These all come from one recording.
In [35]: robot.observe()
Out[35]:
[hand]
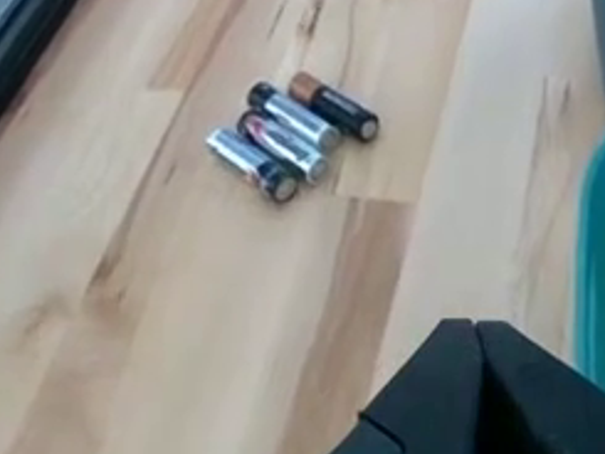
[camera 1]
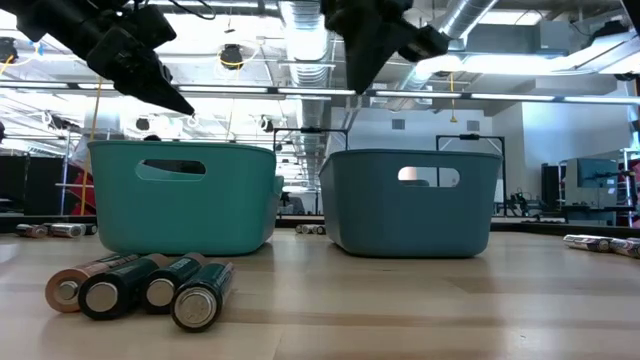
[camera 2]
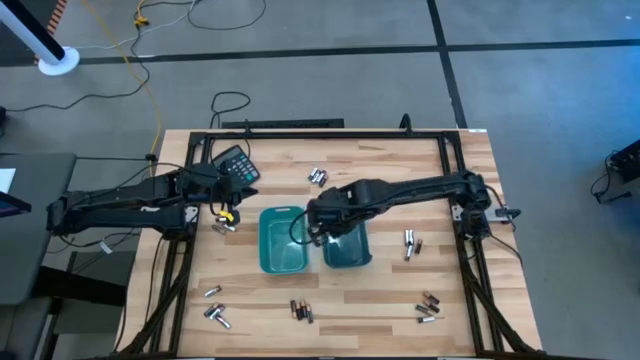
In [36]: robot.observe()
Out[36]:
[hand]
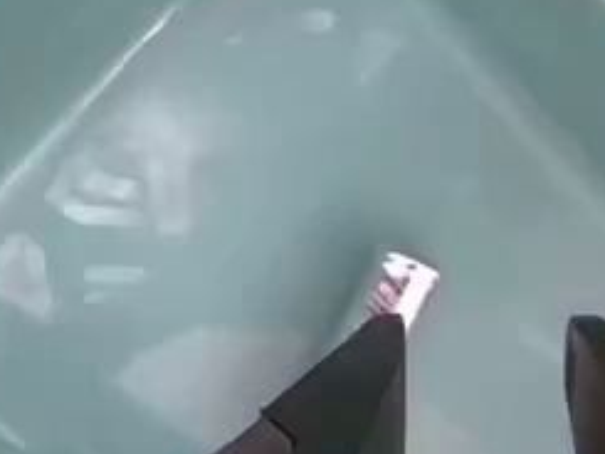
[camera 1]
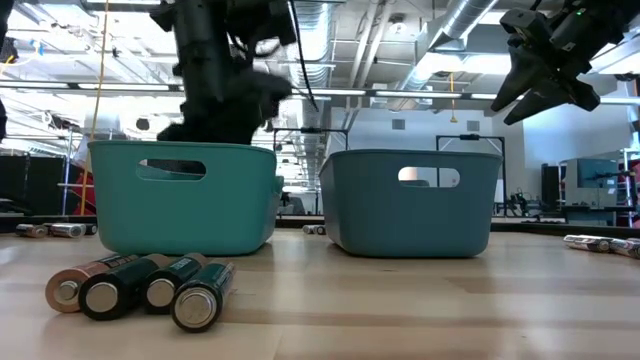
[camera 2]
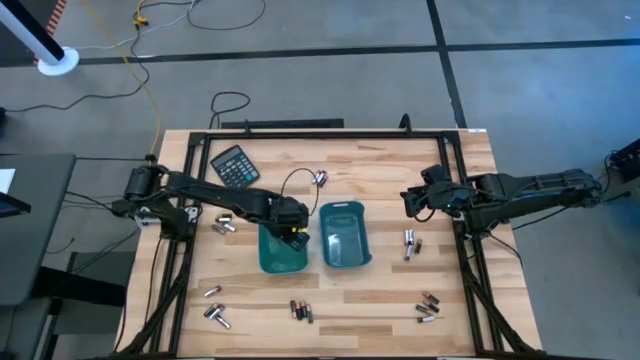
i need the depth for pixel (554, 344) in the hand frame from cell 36 Around 16.2 cm.
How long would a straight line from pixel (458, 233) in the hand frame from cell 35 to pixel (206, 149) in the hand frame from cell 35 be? Around 12.8 cm.
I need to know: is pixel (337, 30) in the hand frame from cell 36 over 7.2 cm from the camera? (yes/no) Yes.
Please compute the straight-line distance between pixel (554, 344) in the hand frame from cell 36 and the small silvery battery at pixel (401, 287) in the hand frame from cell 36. Around 3.6 cm.
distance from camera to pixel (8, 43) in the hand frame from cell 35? Around 44.3 cm.
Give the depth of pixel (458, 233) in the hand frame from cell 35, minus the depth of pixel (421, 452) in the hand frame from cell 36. 15.0 cm.
